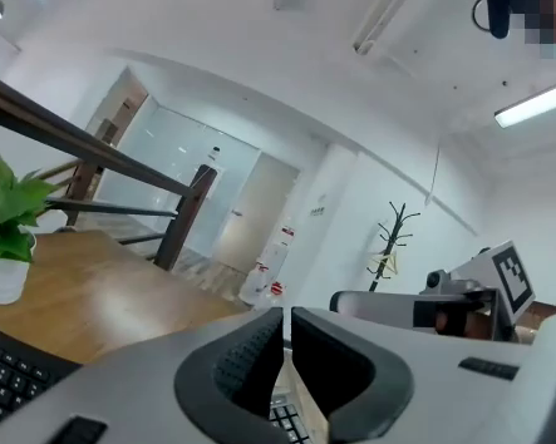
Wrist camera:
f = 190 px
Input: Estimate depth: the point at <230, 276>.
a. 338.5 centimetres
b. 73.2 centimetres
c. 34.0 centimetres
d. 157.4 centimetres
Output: a. 338.5 centimetres
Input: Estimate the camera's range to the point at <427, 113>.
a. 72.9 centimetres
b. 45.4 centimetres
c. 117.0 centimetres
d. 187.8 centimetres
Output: d. 187.8 centimetres
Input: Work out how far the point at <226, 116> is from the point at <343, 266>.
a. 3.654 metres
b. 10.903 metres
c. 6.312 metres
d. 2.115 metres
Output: a. 3.654 metres
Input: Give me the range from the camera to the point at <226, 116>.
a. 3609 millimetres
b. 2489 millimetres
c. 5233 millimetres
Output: a. 3609 millimetres
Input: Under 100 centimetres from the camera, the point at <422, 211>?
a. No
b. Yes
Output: a. No
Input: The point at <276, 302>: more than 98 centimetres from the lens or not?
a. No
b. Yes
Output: b. Yes
